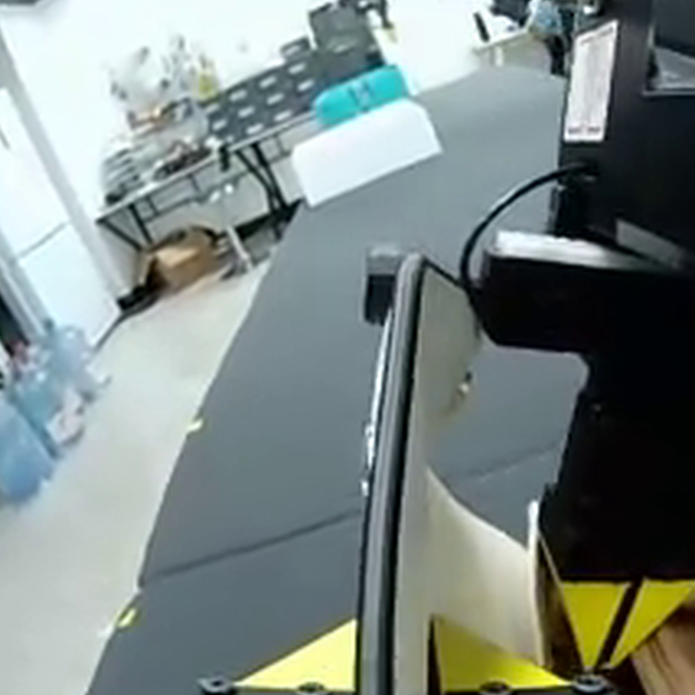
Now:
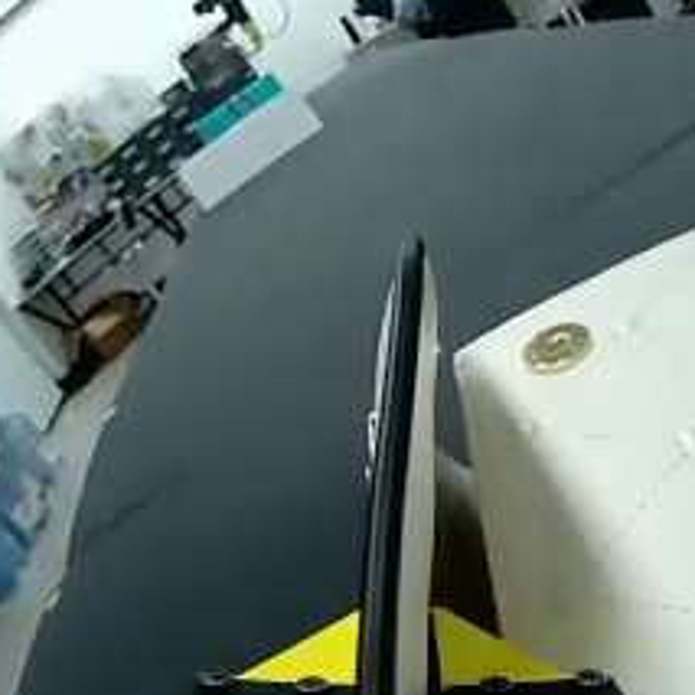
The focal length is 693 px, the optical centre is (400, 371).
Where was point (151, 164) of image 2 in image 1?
[258, 112]
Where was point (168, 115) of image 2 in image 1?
[284, 68]
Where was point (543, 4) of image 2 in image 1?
hidden
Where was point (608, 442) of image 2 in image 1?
out of view
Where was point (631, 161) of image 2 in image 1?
out of view
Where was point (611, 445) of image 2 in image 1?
out of view
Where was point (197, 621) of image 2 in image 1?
out of view
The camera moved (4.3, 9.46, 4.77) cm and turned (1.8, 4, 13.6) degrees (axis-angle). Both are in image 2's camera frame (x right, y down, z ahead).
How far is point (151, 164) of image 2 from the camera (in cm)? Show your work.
Same point in image 1: (258, 112)
Lens distortion: too large to triangulate
Depth ≈ 458.5 cm
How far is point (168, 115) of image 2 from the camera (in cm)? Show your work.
Same point in image 1: (284, 68)
Lens distortion: too large to triangulate
Depth ≈ 455.1 cm
